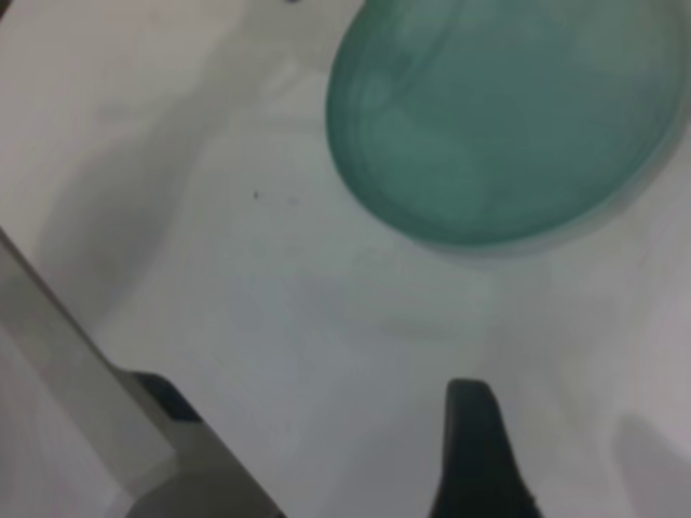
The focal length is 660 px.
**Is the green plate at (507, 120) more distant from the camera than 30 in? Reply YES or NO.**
NO

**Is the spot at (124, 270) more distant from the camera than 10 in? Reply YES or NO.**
YES

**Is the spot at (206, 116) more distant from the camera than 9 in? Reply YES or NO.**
YES

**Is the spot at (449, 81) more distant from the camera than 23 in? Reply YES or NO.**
NO

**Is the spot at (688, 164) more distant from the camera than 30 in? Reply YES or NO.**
NO

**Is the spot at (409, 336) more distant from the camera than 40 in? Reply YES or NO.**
NO

